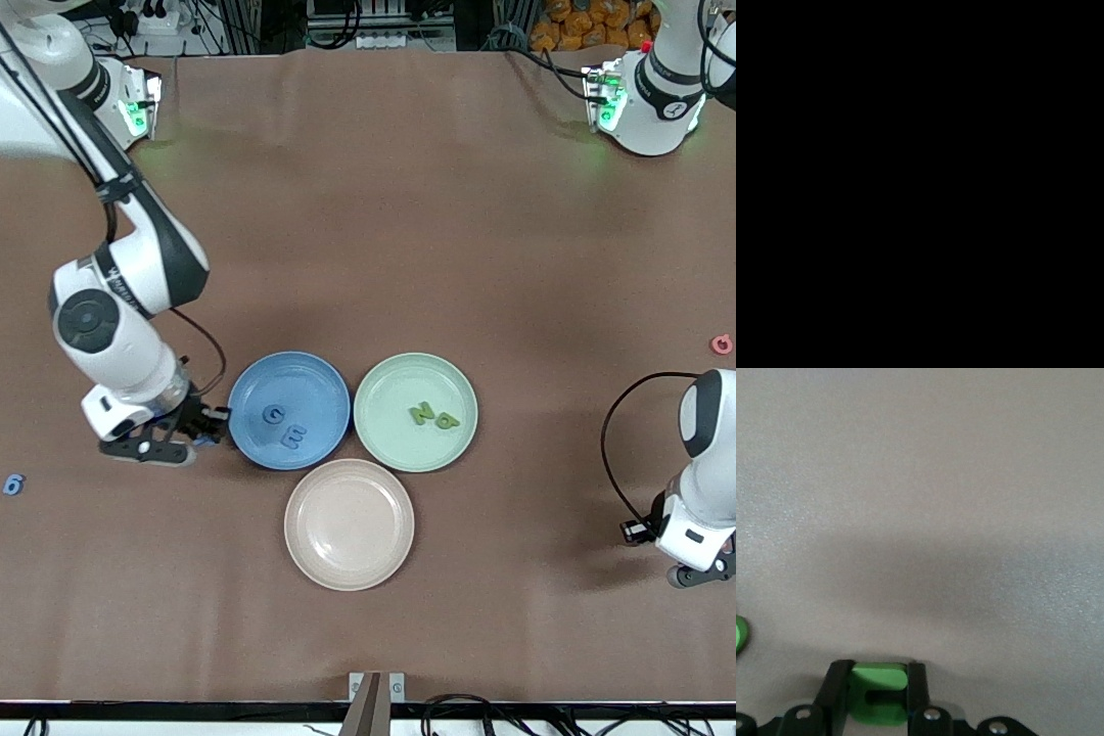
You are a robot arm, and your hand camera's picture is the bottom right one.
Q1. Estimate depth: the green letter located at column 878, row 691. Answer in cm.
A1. 15.2

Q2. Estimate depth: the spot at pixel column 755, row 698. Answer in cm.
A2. 15.4

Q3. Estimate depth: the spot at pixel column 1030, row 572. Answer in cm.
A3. 16.5

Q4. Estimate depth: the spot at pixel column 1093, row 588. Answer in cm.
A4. 16.8

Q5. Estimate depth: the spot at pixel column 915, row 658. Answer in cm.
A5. 16.1

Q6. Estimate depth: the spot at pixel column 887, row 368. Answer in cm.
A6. 15.8

